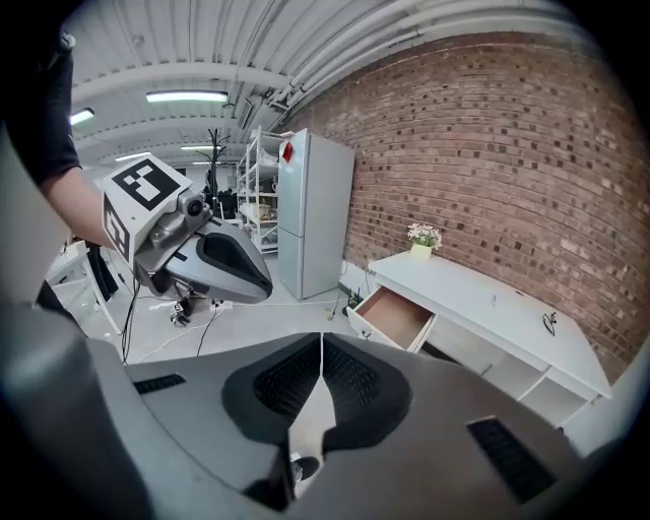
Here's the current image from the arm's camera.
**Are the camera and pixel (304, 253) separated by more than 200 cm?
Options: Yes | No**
No

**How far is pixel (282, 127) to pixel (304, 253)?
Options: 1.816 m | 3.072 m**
3.072 m

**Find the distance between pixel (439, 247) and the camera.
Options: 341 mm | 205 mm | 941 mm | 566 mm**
941 mm

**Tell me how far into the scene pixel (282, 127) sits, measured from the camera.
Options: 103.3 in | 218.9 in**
103.3 in

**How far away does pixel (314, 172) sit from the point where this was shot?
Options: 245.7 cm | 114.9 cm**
114.9 cm

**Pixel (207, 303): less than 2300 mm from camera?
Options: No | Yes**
Yes

